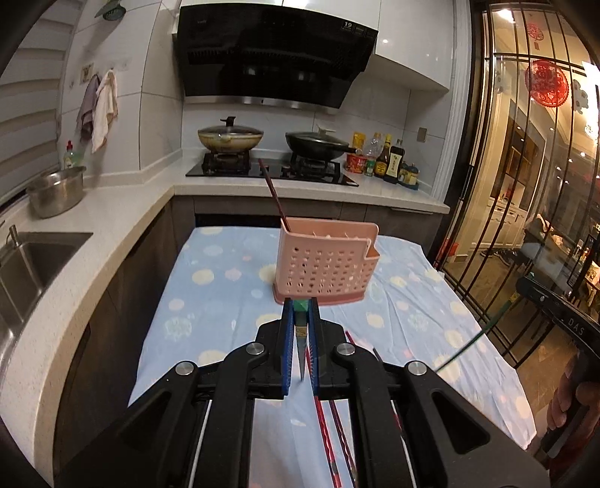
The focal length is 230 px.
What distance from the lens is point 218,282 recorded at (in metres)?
0.429

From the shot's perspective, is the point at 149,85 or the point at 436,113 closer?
the point at 149,85

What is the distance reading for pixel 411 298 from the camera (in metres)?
0.473

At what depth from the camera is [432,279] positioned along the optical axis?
1.826 ft

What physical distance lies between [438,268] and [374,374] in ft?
4.479

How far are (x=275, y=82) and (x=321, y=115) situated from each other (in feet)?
1.190

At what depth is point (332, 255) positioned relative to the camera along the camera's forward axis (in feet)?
1.216

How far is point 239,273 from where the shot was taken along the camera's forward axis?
1.526ft

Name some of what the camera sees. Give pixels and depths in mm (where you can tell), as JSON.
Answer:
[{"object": "pink perforated holder", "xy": [326, 270], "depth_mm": 386}, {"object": "sink", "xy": [30, 259]}, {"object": "steel pot", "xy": [56, 192]}, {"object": "blue cloth", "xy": [225, 300], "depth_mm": 391}, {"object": "green chopstick", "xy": [301, 355]}]

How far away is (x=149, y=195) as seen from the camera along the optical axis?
62.3 centimetres

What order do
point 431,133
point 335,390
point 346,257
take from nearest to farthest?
point 335,390 → point 346,257 → point 431,133

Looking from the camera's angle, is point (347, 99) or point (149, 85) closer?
point (149, 85)

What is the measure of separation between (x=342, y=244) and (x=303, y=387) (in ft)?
0.736

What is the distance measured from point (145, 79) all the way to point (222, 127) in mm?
440

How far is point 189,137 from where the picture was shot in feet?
3.768

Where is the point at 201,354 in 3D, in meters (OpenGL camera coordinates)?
(-0.144, -0.162, -0.287)

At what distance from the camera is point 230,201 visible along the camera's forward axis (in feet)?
2.716

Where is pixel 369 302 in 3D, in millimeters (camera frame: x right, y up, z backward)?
(141, -120, -449)
